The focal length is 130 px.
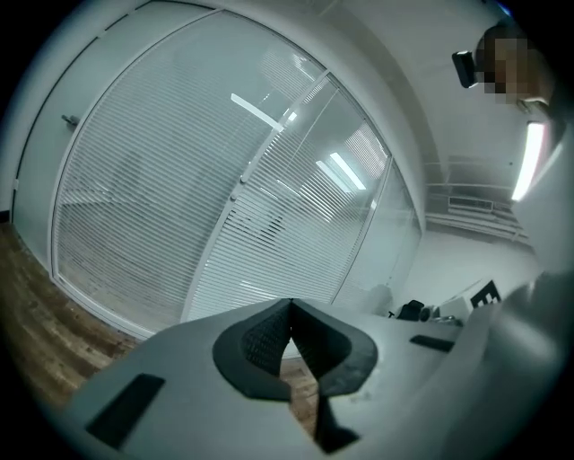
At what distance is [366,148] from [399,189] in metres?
0.938

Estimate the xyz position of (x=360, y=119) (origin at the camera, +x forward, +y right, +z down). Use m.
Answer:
(1.032, 0.730, -1.103)

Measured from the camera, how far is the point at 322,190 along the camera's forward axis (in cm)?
95.8

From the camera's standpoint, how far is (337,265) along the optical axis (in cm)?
117.0

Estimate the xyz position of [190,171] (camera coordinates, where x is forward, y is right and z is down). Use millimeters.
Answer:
(576, -500, -304)

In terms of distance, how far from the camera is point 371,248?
4.562 ft

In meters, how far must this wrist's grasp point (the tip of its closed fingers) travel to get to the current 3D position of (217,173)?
0.741

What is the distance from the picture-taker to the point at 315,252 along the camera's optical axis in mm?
1023

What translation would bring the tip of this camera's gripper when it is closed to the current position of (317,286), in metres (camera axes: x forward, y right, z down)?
(0.988, 0.242, 0.426)

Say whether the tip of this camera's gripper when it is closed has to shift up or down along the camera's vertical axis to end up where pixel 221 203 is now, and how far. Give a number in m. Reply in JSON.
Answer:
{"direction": "up", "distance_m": 0.197}

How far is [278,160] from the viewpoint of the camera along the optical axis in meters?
0.778

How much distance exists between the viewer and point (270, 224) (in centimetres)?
82.6

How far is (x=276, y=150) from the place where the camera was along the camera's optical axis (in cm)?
75.9

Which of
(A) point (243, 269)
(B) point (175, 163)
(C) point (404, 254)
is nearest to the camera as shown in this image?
(B) point (175, 163)

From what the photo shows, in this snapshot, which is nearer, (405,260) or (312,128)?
(312,128)

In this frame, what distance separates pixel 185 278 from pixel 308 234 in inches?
32.79

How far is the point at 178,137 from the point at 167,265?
2.248 ft

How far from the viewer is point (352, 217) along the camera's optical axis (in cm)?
115.0

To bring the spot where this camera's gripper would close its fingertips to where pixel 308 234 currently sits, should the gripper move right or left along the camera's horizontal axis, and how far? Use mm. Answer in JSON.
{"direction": "right", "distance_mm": 144}

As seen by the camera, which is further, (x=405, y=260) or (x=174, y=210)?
(x=405, y=260)

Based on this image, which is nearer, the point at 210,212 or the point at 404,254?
the point at 210,212

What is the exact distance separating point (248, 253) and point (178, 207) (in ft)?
1.532

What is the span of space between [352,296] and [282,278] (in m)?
1.014

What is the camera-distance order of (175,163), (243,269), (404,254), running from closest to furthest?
(175,163), (243,269), (404,254)

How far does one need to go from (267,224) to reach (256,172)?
0.310 meters

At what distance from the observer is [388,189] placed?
4.586 feet

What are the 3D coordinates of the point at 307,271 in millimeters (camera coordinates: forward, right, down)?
(1020, 150, 323)
